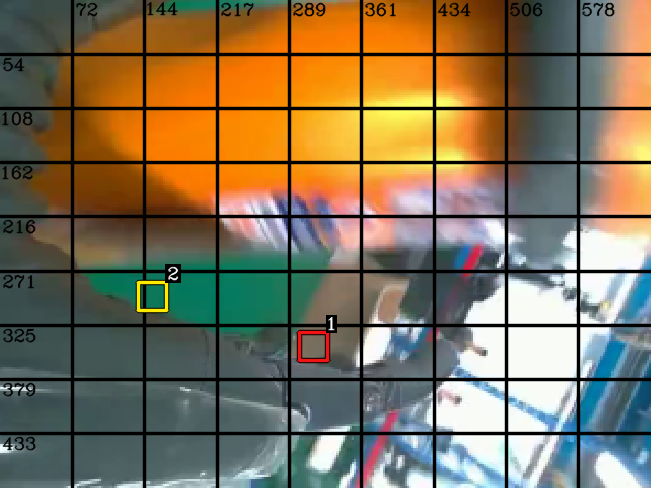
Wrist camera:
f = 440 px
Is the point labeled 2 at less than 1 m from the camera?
Yes.

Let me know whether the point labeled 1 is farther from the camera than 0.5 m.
Yes.

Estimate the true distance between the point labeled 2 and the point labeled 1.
0.415 m.

